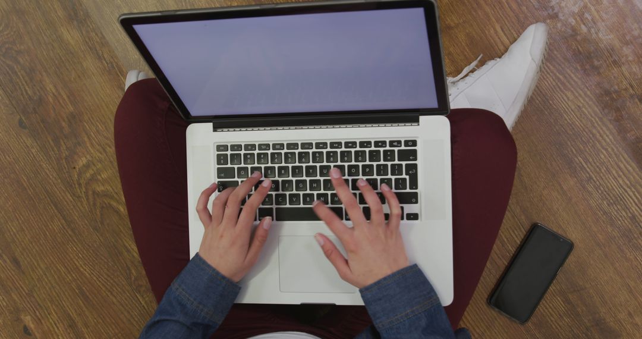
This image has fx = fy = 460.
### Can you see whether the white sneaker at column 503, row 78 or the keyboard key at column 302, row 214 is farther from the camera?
The white sneaker.

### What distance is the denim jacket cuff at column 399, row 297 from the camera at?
0.57 m.

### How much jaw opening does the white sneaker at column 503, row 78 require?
0.11 m.

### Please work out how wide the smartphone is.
0.08 m.

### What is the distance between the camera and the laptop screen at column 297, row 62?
0.53 m.

